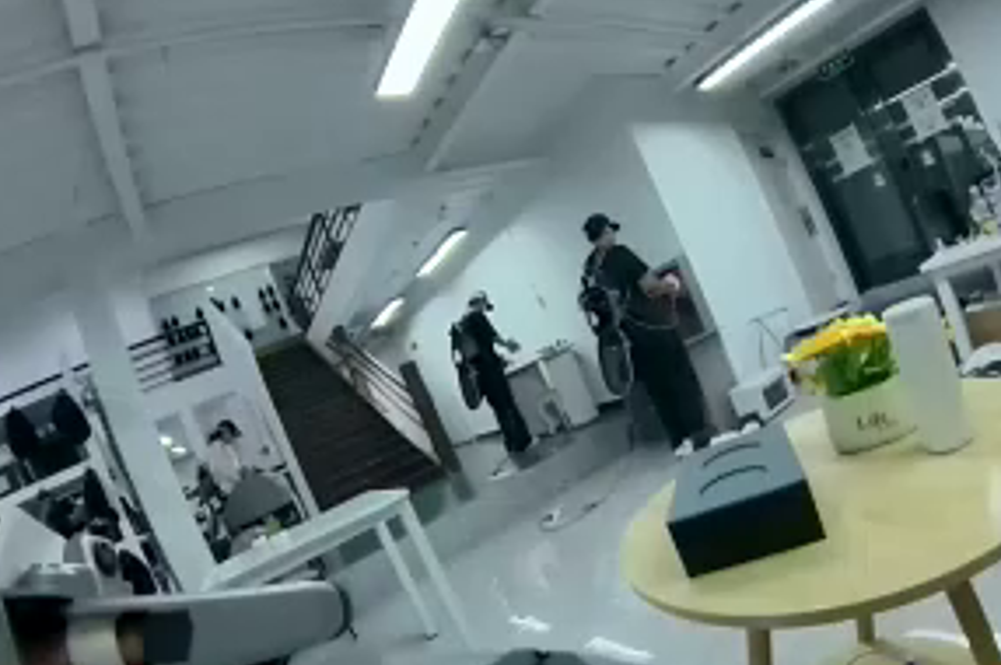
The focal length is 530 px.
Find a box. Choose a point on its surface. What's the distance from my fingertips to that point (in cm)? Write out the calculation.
Where the fingertips would meet: pixel (514, 643), depth ≈ 10.7 cm
Box: pixel (743, 512), depth ≈ 50.6 cm
Forward = object depth − fingertip depth = 50.6 − 10.7 = 39.9 cm
Right of the fingertips ≈ 20.5 cm
Down from the fingertips ≈ 6.6 cm
Total distance = √(forward² + right² + down²) = √(39.9² + 20.5² + 6.6²) = 45.3 cm
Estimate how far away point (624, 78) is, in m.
3.83
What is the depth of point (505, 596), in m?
2.49
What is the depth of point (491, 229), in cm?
493.8
